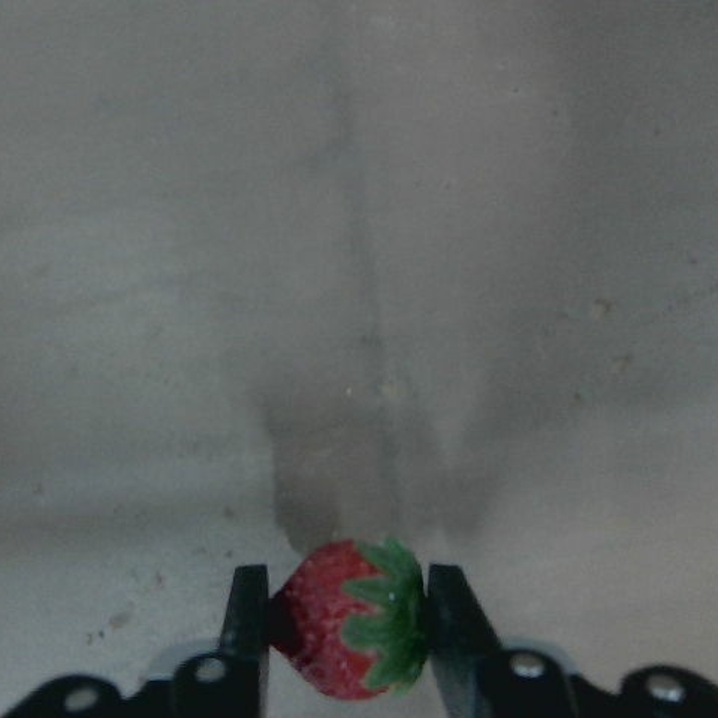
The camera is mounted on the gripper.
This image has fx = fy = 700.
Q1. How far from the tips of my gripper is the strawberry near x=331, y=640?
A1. Around 0.9 inches

